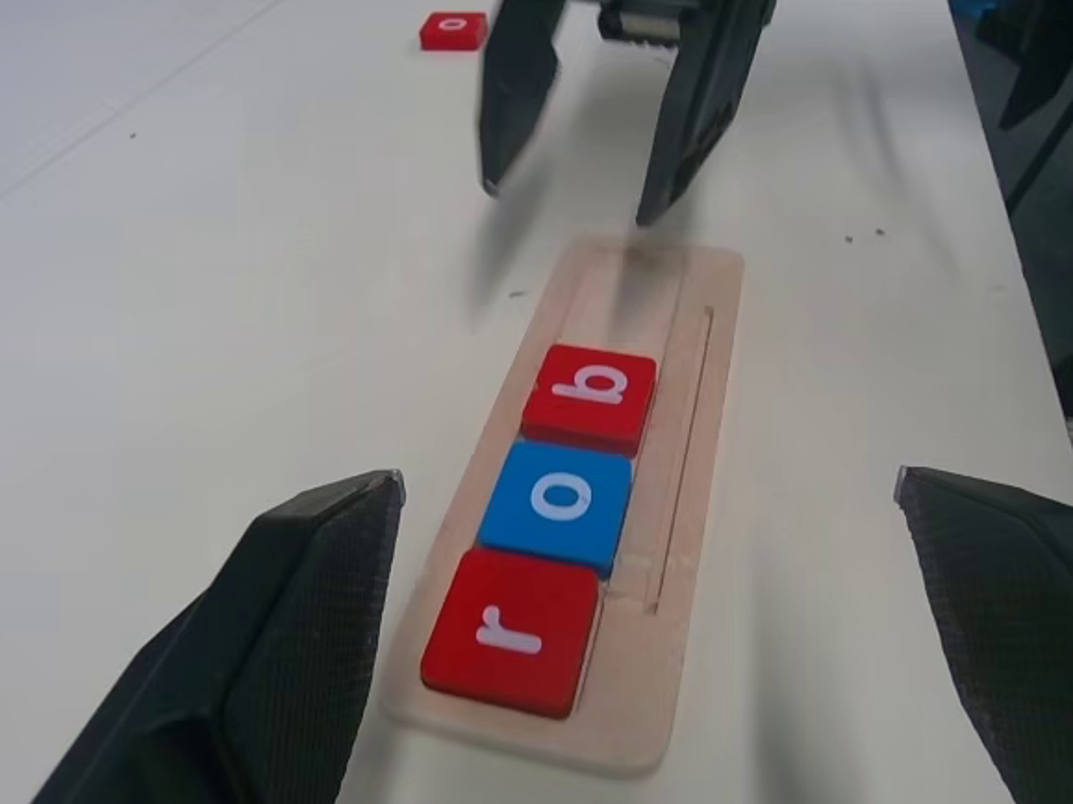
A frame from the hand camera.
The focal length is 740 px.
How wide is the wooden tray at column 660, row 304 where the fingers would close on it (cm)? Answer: around 6.2 cm
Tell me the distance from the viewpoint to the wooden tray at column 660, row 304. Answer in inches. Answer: around 9.3 in
